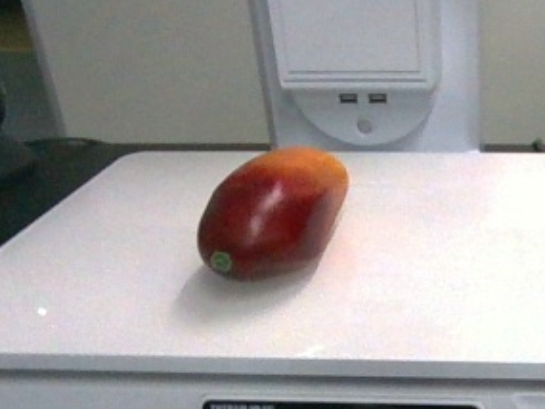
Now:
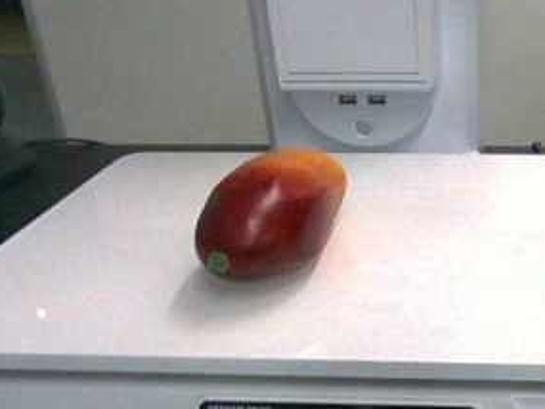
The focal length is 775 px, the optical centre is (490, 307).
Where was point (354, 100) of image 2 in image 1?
[355, 99]
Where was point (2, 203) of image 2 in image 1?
[4, 203]
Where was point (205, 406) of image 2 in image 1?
[208, 405]
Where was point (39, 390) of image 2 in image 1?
[42, 390]
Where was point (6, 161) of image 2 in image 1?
[8, 161]
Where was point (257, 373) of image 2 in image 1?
[259, 372]
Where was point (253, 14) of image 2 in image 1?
[253, 13]
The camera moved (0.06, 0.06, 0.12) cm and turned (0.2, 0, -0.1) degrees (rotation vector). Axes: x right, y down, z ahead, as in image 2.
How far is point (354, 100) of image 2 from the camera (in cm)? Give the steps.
Same point in image 1: (355, 99)
Lens distortion: small
Without the rotation = (355, 99) rotated by (-0.2, 0, 0.1) degrees = (355, 102)
Shift in y = 102 - 100 = 2 px, too small to triangulate
Depth by eye ~ 63.1 cm
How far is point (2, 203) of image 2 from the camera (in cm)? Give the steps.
Same point in image 1: (4, 203)
Lens distortion: small
Without the rotation = (4, 203) rotated by (-0.2, 0, 0.1) degrees = (4, 205)
Shift in x = 4 - 2 = 2 px, too small to triangulate
Depth by eye ~ 74.0 cm
